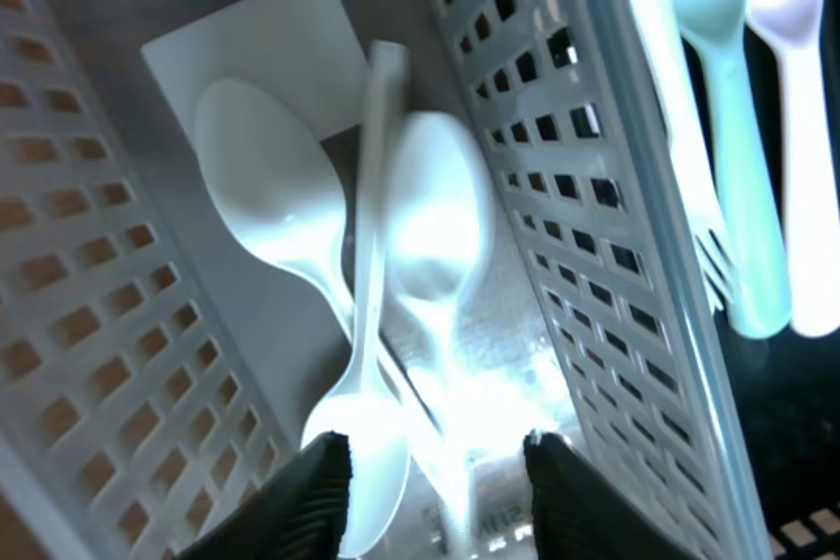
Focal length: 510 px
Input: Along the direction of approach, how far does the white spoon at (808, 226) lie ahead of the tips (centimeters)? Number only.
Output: 9.3
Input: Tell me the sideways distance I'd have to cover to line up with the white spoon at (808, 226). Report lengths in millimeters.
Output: right: 130
